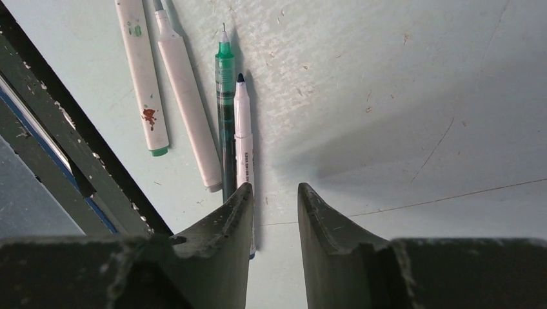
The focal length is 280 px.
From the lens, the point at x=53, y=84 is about 21 centimetres away.
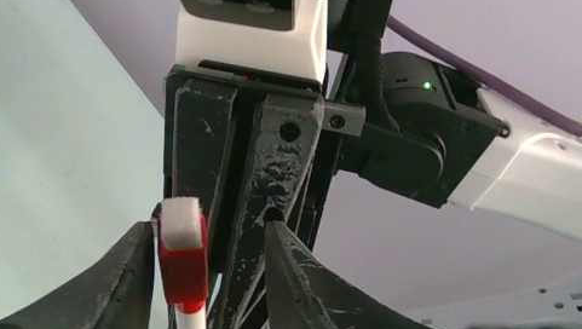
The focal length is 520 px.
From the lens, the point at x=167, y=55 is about 67 centimetres away.
